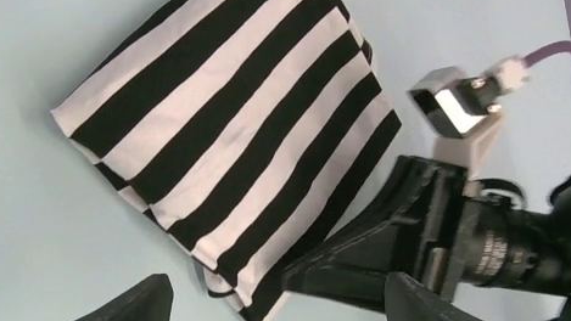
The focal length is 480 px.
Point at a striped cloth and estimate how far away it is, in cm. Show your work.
Pixel: (238, 118)
Edges: (156, 13), (346, 207)
Apparent size = √((346 - 156)² + (207 - 13)²) = 272 px
Actual size ≈ 19.1 cm
Depth = focal length × actual size / apparent size = 480 × 19.1 / 272 = 33.7 cm
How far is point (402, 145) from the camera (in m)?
0.440
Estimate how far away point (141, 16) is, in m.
0.304
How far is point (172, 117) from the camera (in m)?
0.287
